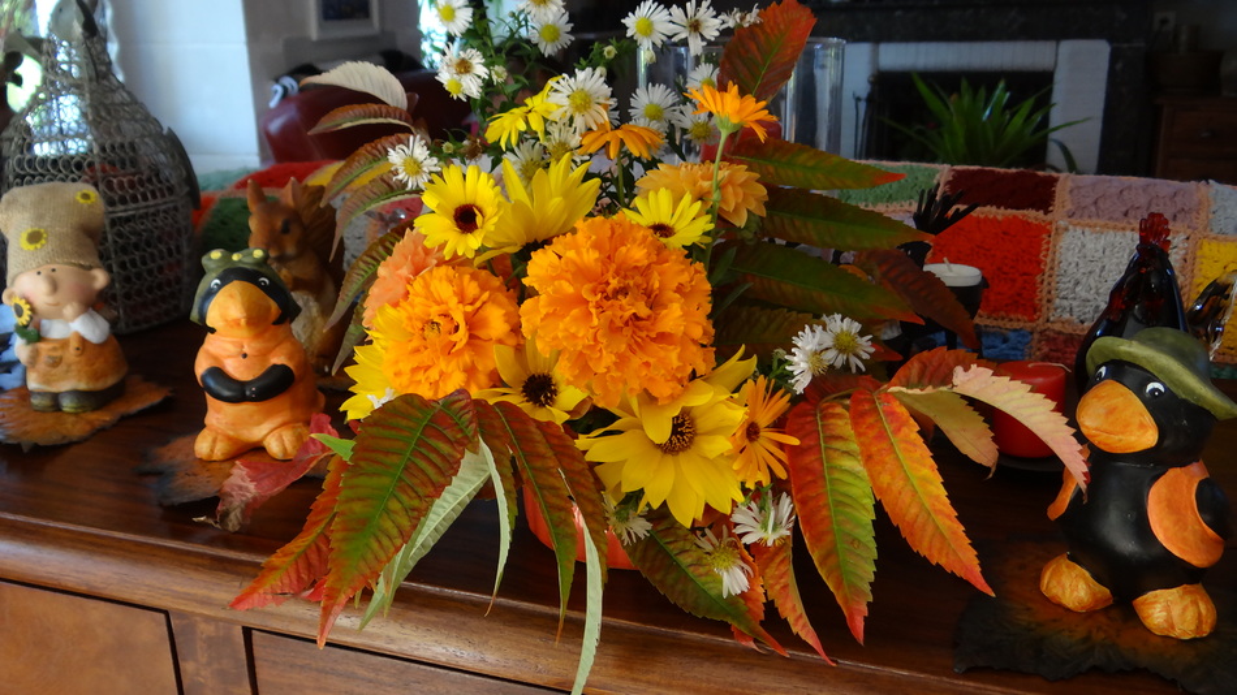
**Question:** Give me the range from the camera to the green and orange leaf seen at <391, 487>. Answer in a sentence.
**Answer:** Relative to the camera, the green and orange leaf seen at <391, 487> sits at a depth of 48.6cm.

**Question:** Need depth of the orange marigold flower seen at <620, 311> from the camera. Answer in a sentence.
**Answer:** Judging by eye, the orange marigold flower seen at <620, 311> is 51.2cm from the camera.

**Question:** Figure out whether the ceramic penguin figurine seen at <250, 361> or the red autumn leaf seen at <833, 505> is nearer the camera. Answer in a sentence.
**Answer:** Comparing how far the red autumn leaf seen at <833, 505> and the ceramic penguin figurine seen at <250, 361> are from the camera, the nearer is the red autumn leaf.

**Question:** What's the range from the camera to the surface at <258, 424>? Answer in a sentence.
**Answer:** The estimated depth of the surface at <258, 424> from the camera is 76.0cm.

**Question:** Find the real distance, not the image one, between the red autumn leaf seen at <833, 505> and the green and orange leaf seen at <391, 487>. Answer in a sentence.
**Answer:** The direct distance between the red autumn leaf seen at <833, 505> and the green and orange leaf seen at <391, 487> works out to 15.9cm.

